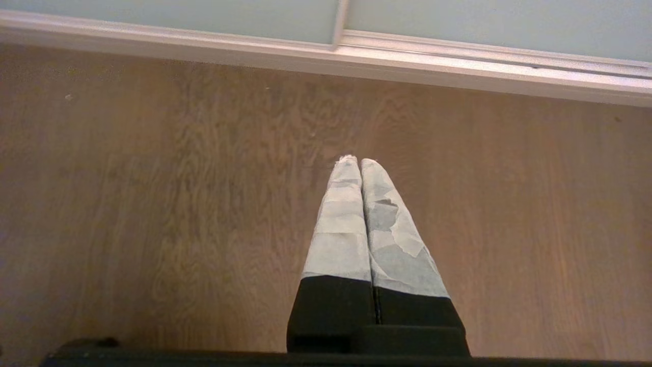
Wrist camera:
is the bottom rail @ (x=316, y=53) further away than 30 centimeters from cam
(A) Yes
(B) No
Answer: A
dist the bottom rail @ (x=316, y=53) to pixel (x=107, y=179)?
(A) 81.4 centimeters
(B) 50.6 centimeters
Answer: B
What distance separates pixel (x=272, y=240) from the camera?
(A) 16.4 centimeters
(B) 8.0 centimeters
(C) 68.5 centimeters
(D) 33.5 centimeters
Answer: C
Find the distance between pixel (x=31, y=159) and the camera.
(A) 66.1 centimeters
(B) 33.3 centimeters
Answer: A
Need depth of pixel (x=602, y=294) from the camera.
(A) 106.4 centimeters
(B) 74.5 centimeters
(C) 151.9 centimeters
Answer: B
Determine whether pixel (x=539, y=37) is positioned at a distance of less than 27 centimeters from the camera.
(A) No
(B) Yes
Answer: A
